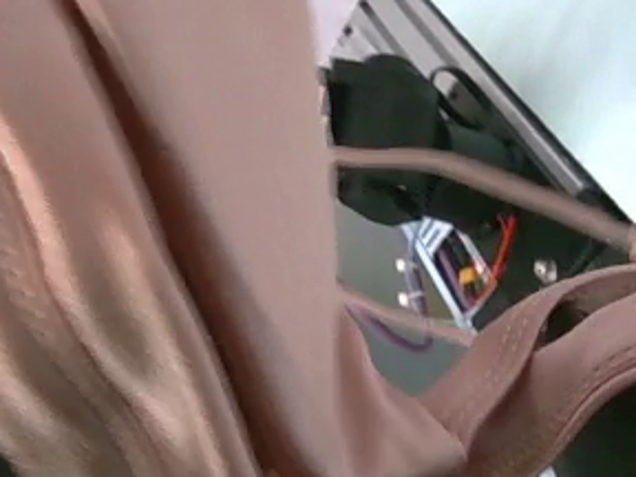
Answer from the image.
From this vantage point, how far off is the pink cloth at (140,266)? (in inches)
Its depth is about 3 in.

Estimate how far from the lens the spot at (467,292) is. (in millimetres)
It's about 581 mm away.

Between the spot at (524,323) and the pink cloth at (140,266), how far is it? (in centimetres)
That's roughly 7 cm.

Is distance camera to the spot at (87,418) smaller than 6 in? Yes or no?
yes

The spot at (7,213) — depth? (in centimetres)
Looks like 8 cm.

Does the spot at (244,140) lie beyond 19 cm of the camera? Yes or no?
no

